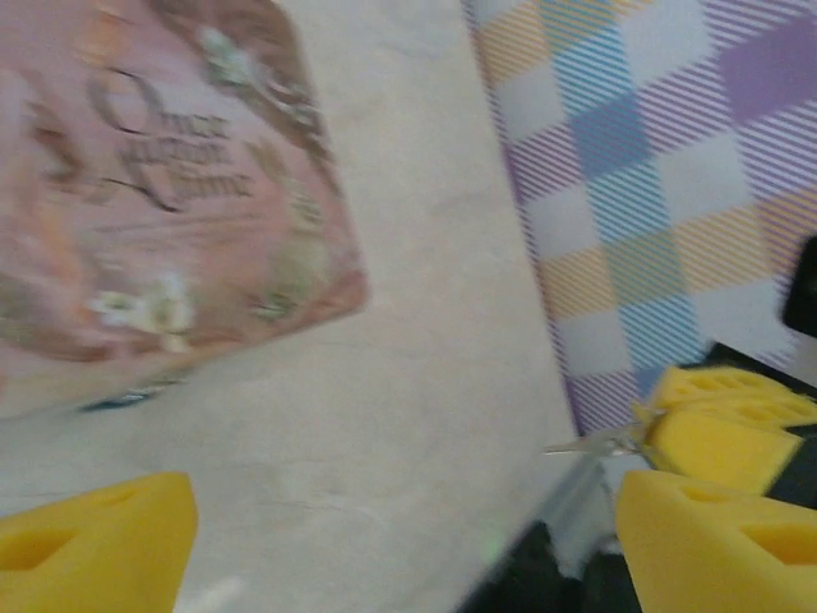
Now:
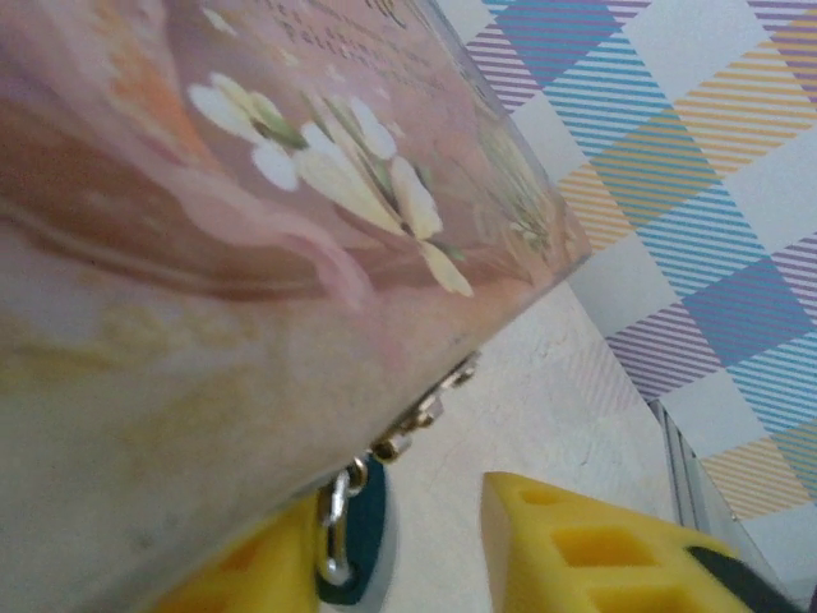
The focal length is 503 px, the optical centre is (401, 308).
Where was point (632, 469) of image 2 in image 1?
[519, 458]
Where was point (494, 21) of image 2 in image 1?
[565, 120]
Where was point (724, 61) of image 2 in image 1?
[715, 208]
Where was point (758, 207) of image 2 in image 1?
[708, 322]
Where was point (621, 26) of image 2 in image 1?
[652, 156]
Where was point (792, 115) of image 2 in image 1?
[751, 264]
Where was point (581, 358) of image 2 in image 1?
[520, 379]
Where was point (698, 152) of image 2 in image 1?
[678, 267]
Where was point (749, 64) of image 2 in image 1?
[732, 216]
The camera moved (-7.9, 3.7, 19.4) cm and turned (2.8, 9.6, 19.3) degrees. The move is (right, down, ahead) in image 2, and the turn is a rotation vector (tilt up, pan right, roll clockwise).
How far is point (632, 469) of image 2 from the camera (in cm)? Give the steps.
Match in image 1: (519, 458)
Lens distortion: small
With the camera's turn undone = (519, 458) rotated by (-2.8, -9.6, -19.3) degrees = (481, 446)
Parallax in x = 481 - 632 = -151 px
Pixels from centre = 481 - 401 = 80 px
Depth = (focal length * move right - pixels from centre * move ahead) / parallax = (503 * (-7.9) - 80 * 19.4) / (-151) = (-3973.7 - 1552) / (-151) = -5525.7 / (-151) = 36.6 cm
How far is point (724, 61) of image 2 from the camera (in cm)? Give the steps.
Match in image 1: (715, 208)
Lens distortion: small
With the camera's turn undone = (715, 208) rotated by (-2.8, -9.6, -19.3) degrees = (566, 164)
Parallax in x = 566 - 724 = -158 px
Pixels from centre = 566 - 401 = 165 px
Depth = (focal length * move right - pixels from centre * move ahead) / parallax = (503 * (-7.9) - 165 * 19.4) / (-158) = (-3973.7 - 3201) / (-158) = -7174.7 / (-158) = 45.4 cm
